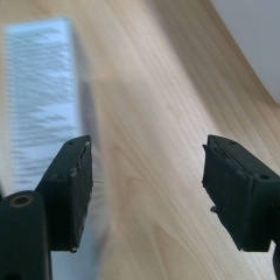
### Say the depth of the blurred box @ (39,94).
12.7 cm

### What's the distance from my viewpoint to the spot at pixel (212,260)?
19.7 cm

### Let me know the depth of the spot at pixel (25,36).
13.3 cm

### distance from camera to the spot at pixel (69,195)?
7.0 cm

### Say the depth of the spot at pixel (81,126).
12.8 cm

### If you stretched a string from the spot at pixel (81,126) straight to the blurred box @ (39,94), how long would it be?
2.7 cm

### Depth estimate for the spot at pixel (67,180), please.
7.0 cm

